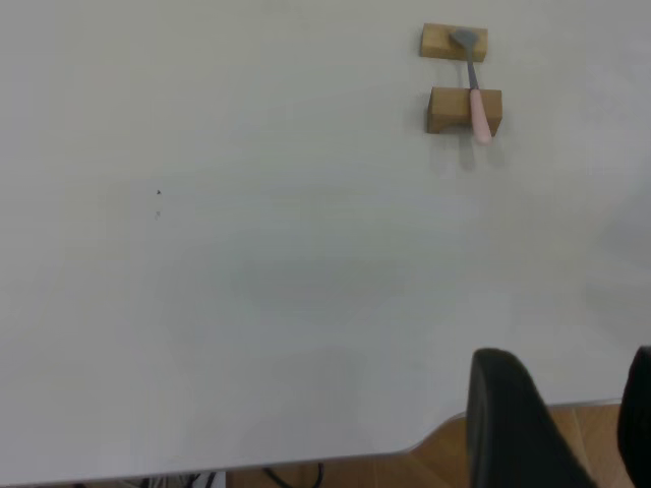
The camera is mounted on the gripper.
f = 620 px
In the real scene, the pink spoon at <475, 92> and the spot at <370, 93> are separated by 9.7 cm, point to point.
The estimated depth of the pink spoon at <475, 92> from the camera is 53.5 cm.
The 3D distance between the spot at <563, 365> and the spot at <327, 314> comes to 18.2 cm.
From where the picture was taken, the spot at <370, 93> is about 57.7 cm away.
